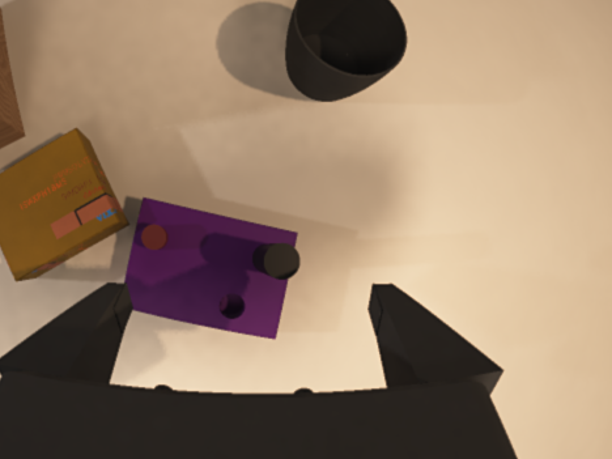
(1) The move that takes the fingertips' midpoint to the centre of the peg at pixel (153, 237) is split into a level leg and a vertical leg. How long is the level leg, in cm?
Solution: 5.0
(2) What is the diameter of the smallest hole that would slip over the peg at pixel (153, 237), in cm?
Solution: 1.3
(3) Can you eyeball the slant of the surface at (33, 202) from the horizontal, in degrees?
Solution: 0
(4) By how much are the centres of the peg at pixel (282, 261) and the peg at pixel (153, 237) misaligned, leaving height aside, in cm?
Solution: 6.3
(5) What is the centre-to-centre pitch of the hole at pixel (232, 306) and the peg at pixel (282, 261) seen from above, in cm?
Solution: 3.3
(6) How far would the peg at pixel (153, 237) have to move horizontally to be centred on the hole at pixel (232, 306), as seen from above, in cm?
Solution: 5.7
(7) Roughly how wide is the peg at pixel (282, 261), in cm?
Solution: 1.7
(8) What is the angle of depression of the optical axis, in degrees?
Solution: 75
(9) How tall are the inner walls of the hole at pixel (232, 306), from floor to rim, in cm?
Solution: 1.4
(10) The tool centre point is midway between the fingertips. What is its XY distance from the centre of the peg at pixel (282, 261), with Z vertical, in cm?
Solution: 2.3
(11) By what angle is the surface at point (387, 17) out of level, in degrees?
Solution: 88
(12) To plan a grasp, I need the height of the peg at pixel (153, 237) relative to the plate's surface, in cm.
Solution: 1.1
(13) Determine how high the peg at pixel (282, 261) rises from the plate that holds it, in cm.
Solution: 4.4
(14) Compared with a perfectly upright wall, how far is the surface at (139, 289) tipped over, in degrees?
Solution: 90
